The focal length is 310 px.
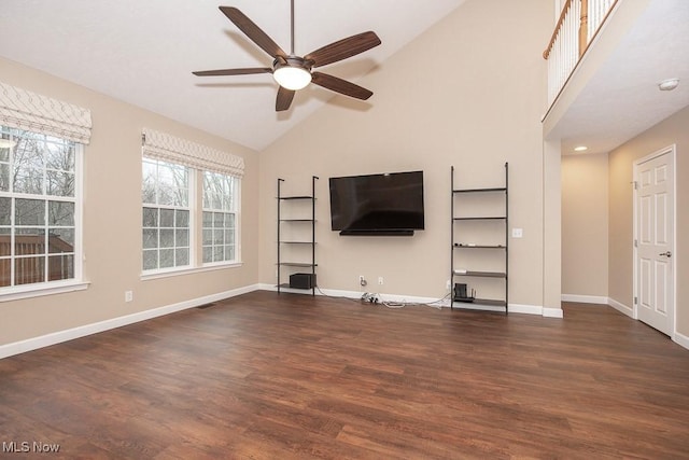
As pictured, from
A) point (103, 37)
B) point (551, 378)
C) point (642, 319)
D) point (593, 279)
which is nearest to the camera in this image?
point (551, 378)

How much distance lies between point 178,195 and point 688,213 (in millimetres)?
6070

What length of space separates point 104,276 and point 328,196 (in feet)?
10.9

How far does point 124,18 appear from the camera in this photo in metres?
2.91

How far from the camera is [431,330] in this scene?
3.62 m

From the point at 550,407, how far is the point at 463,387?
0.53 meters

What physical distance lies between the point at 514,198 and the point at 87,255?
5.37 metres

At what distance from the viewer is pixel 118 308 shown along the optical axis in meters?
3.72

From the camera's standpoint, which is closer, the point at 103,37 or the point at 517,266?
the point at 103,37

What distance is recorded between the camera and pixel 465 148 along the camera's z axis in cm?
468

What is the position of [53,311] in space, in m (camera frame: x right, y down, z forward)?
(-2.91, 0.82, 3.12)

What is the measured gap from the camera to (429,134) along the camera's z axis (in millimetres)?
4887

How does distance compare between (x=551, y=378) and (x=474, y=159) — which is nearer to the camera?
(x=551, y=378)

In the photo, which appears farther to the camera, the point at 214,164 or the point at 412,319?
the point at 214,164

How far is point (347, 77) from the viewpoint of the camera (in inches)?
205

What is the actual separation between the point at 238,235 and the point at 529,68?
17.2 ft

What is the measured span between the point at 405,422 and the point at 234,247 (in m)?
4.55

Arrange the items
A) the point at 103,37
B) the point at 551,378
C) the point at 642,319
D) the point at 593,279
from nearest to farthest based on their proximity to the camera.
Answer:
the point at 551,378 < the point at 103,37 < the point at 642,319 < the point at 593,279

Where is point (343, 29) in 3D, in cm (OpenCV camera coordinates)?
(-1, -266, 415)

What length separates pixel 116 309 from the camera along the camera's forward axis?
146 inches

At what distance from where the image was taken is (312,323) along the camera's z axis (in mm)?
3855

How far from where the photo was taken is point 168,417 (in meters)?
1.91

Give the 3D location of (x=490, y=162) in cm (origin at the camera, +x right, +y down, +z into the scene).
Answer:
(213, -99, 455)
